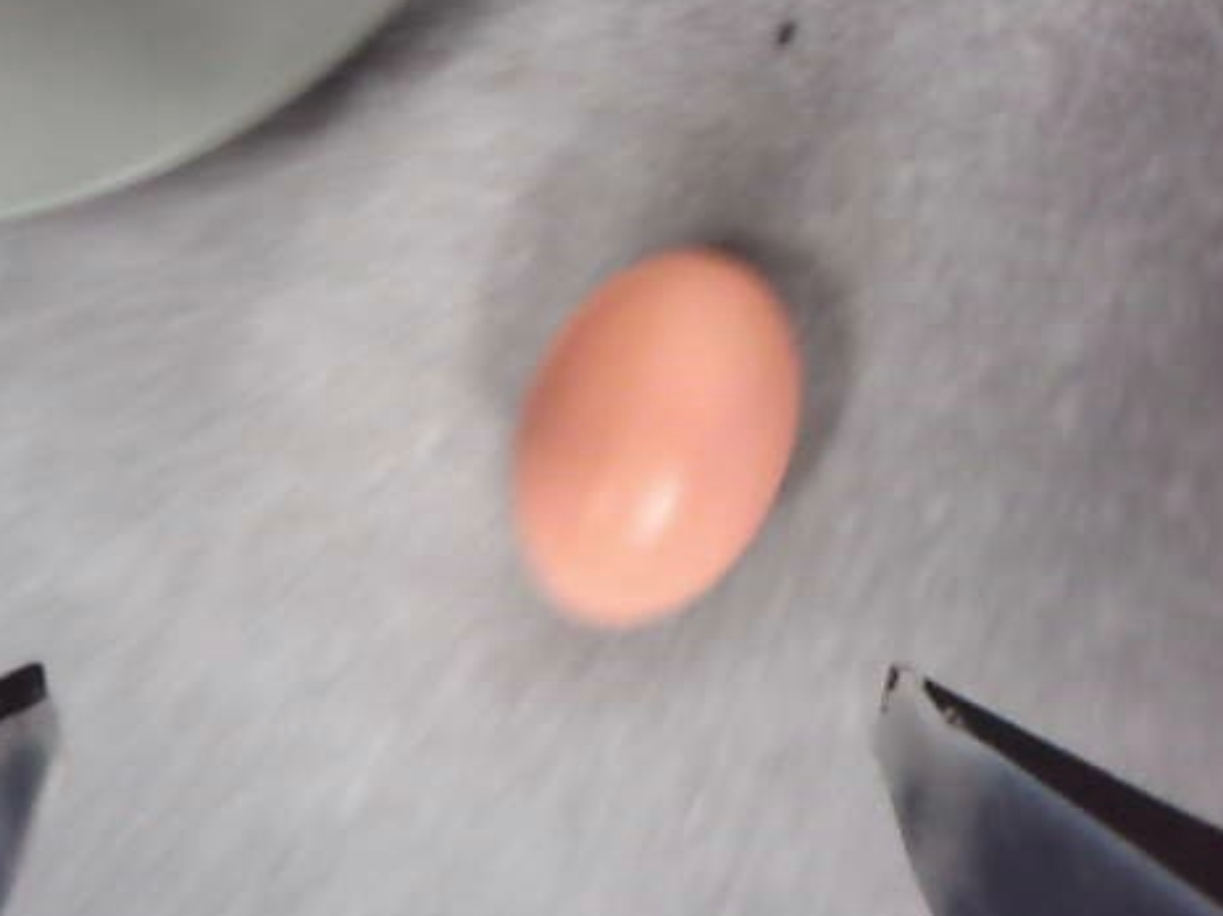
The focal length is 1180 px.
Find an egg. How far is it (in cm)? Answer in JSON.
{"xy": [661, 435], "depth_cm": 17.7}
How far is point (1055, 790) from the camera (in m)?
0.103
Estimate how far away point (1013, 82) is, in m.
0.199
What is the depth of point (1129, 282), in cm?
19.6
